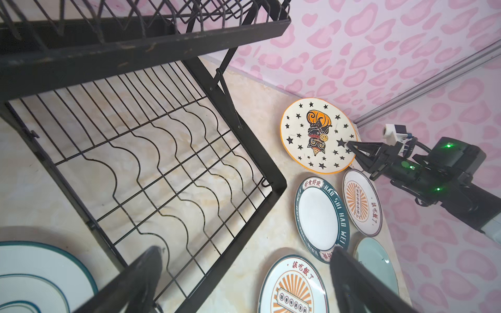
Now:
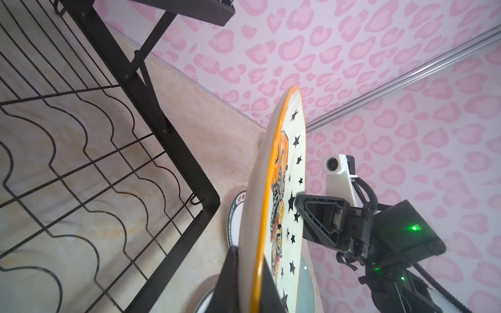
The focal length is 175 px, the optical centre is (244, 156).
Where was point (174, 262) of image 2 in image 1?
[251, 228]
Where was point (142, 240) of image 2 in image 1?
[229, 210]
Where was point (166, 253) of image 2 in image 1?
[245, 221]
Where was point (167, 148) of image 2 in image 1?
[241, 140]
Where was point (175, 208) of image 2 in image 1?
[250, 188]
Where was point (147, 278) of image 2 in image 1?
[234, 236]
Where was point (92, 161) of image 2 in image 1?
[195, 152]
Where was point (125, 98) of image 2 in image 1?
[210, 105]
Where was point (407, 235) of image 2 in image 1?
moved
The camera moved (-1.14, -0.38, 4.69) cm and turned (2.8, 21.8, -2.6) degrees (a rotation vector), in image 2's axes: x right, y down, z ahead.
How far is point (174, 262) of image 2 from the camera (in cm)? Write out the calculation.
Match in image 1: (251, 228)
Lens distortion: small, but non-square pixels can throw off triangulation
Depth by eye ≈ 23.7 cm
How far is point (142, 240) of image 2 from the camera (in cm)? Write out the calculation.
Match in image 1: (229, 210)
Lens distortion: small, but non-square pixels can throw off triangulation
Depth by eye ≈ 24.5 cm
